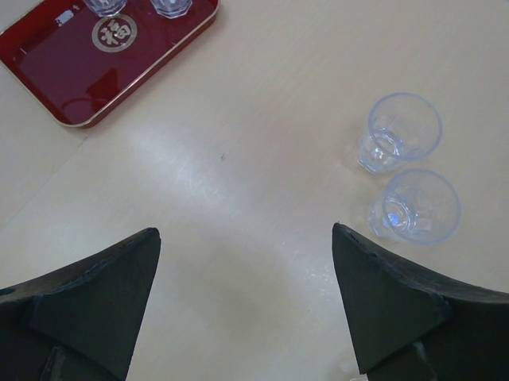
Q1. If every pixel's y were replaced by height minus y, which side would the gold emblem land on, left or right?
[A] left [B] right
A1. [A]

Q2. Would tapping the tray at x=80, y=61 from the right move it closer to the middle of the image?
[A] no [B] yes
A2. [A]

